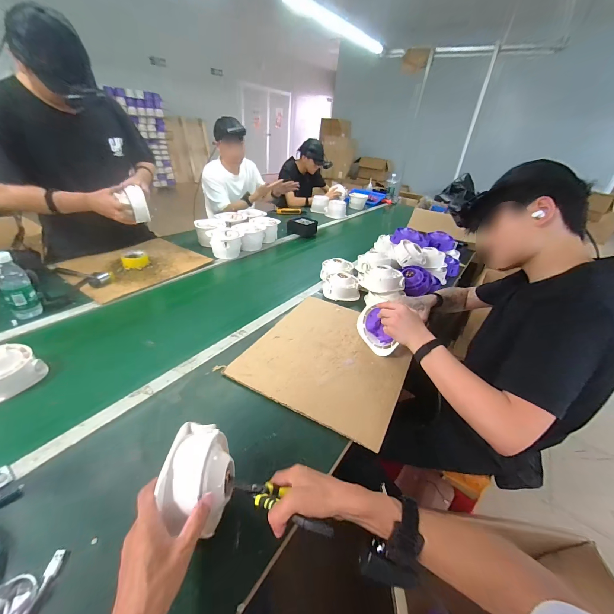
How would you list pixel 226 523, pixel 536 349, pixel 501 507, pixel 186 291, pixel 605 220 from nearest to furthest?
pixel 226 523
pixel 536 349
pixel 186 291
pixel 501 507
pixel 605 220

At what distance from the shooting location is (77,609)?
0.344 meters

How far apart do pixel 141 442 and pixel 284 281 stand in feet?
2.549

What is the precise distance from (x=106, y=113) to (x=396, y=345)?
1.260 meters

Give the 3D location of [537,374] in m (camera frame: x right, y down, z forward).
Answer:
(0.450, 0.133, 0.559)

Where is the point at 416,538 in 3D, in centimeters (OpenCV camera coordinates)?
(12.7, 26.9, 33.0)

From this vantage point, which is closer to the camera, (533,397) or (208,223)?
(533,397)

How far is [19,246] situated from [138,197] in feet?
1.359

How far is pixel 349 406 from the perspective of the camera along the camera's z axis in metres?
0.616

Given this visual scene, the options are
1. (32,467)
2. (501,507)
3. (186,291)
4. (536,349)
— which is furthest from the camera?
(501,507)

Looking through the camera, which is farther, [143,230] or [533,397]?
[143,230]

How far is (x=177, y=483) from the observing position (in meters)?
0.356

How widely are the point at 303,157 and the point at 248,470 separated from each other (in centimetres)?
192.1

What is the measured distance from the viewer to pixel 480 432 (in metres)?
0.527

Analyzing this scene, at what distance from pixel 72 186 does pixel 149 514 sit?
1192 mm

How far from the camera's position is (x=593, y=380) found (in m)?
0.481

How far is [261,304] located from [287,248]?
0.427 m

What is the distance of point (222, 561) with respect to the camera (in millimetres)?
395

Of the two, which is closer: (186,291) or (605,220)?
(186,291)

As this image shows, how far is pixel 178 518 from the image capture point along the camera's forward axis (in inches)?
13.59

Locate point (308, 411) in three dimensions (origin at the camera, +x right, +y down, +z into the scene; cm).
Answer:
(0.3, 21.8, 59.7)

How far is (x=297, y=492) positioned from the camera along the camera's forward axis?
0.363 m

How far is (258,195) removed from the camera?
5.217ft
